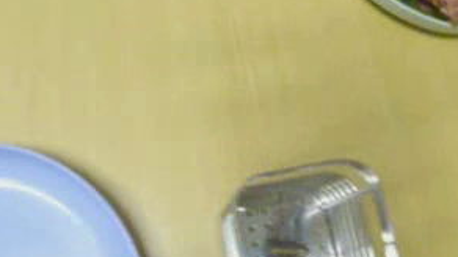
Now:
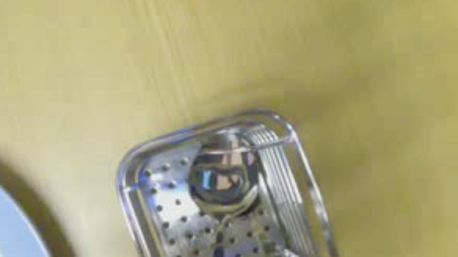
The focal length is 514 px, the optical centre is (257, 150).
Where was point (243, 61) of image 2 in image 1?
[323, 135]
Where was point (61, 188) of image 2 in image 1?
[156, 225]
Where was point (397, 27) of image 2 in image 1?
[452, 119]
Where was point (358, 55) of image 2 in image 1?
[417, 140]
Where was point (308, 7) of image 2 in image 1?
[380, 95]
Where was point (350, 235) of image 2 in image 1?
out of view
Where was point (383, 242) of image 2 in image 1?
out of view
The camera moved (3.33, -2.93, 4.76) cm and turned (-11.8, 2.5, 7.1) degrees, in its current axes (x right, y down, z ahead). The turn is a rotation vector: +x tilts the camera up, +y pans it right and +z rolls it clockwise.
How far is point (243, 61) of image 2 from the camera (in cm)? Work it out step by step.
Same point in image 1: (323, 135)
Lens distortion: too large to triangulate
Depth by eye ≈ 31.2 cm
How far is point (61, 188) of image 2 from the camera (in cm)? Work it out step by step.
Same point in image 1: (156, 225)
Lens distortion: too large to triangulate
Depth by eye ≈ 28.3 cm
